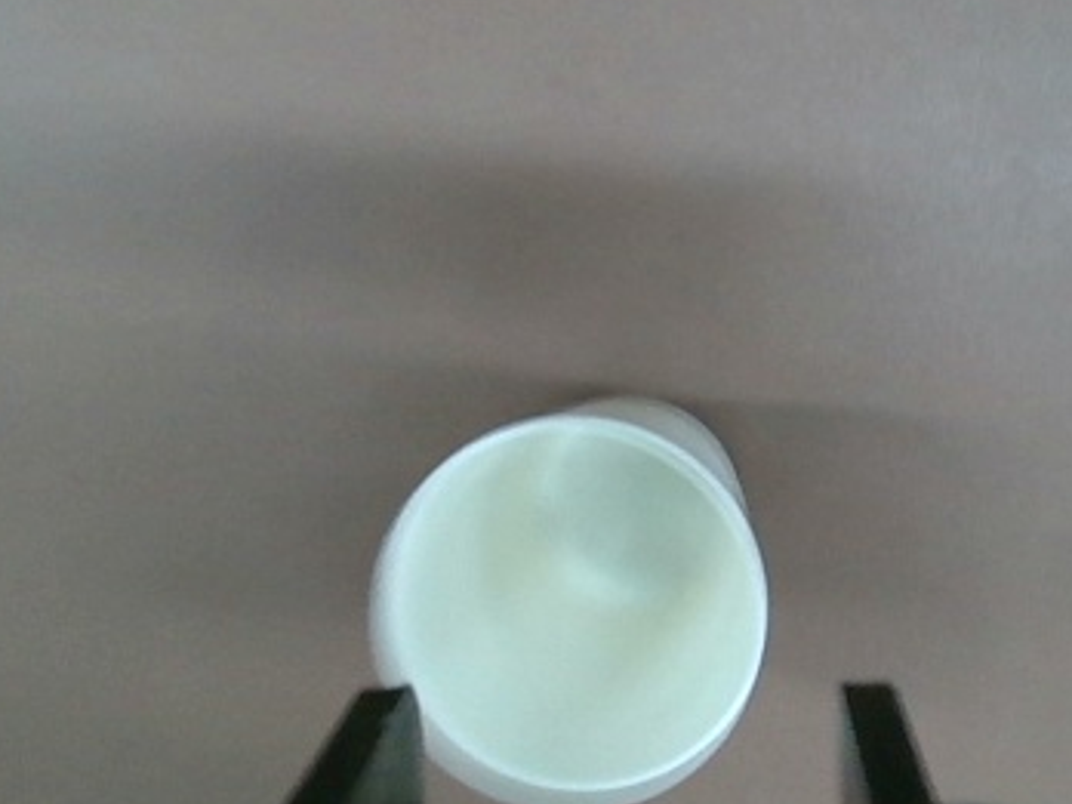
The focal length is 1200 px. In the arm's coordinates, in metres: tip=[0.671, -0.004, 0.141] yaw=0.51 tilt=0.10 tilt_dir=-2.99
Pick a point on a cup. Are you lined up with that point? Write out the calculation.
Cup: pixel (568, 602)
Spot straight below the gripper: (704, 505)
Error right in the picture ≈ -0.030 m
Error up in the picture ≈ -0.020 m
Picture right, in the arm's axes = (cos(yaw), sin(yaw)) = (cos(0.51), sin(0.51)) = (0.873, 0.488)
Picture up, in the arm's axes = (-sin(yaw), cos(yaw)) = (-0.488, 0.873)
Move = error right × picture right + error up × picture up = -0.030 × (0.873, 0.488) + (-0.020) × (-0.488, 0.873) = (-0.016, -0.032) m
Goal = tip + move = (0.671, -0.004) + (-0.016, -0.032) = (0.655, -0.036) m
Distance to move = √((-0.016)² + (-0.032)²) = 0.036 m
Lined up (within 0.02 m)? 0.036 ≥ 0.02, so no
